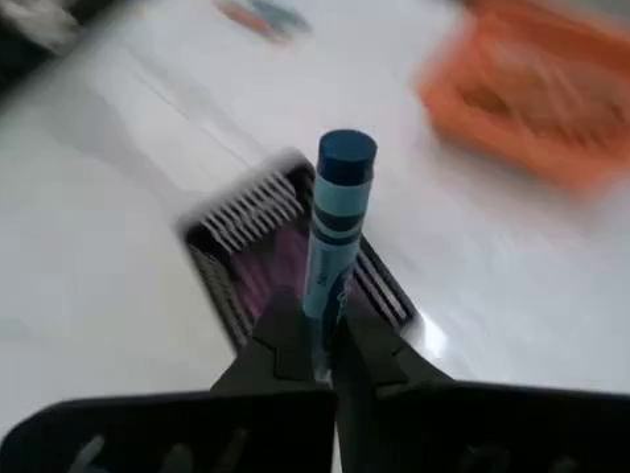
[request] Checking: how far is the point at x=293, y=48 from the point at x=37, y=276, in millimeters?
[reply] Roughly 358 millimetres.
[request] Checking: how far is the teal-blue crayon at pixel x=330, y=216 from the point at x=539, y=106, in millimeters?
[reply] Roughly 351 millimetres.
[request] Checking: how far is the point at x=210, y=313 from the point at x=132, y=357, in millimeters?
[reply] Roughly 75 millimetres.
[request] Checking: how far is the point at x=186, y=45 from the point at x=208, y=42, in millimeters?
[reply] Roughly 28 millimetres.
